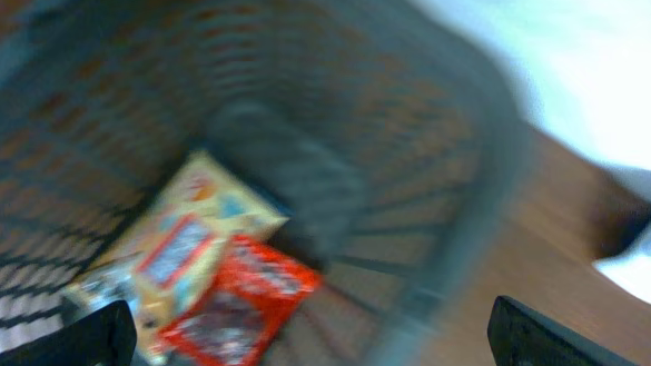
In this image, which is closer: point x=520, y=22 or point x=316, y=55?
point x=316, y=55
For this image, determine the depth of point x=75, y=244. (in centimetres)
36.8 cm
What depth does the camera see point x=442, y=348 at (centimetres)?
47.2 cm
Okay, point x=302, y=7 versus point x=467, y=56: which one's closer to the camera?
point x=467, y=56
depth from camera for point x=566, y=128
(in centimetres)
54.0 cm
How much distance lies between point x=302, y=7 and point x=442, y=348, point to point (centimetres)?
43.7 cm
